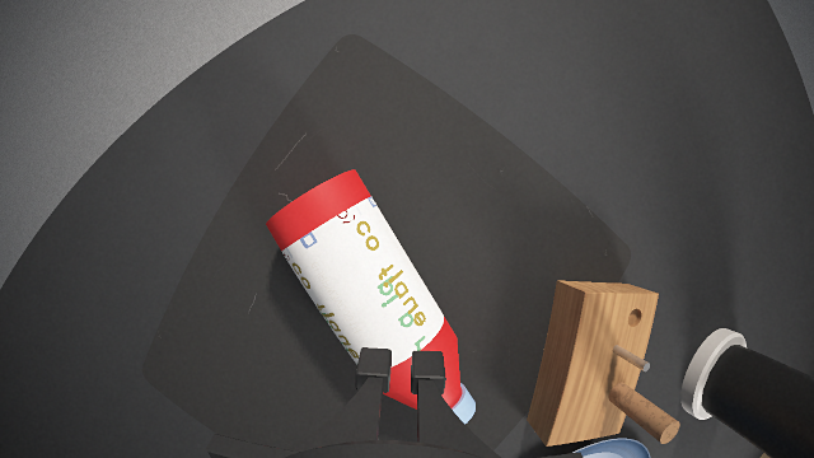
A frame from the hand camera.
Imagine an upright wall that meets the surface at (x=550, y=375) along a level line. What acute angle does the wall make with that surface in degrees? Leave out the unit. 0
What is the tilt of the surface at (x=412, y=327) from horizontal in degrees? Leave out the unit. 26
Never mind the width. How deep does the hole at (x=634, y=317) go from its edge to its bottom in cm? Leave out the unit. 0.4
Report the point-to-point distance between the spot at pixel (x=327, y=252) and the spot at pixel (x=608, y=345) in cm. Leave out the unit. 16.9
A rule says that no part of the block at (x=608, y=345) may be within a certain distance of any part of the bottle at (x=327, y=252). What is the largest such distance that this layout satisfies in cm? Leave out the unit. 5.2
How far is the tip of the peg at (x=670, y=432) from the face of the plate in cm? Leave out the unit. 5.4
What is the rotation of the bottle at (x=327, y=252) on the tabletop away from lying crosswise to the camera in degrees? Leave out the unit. 59
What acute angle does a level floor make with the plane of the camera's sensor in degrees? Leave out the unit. 6
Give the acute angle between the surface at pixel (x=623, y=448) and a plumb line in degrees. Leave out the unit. 70
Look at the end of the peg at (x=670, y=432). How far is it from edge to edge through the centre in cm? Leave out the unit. 1.5
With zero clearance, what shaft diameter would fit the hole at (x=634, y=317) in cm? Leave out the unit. 1.2
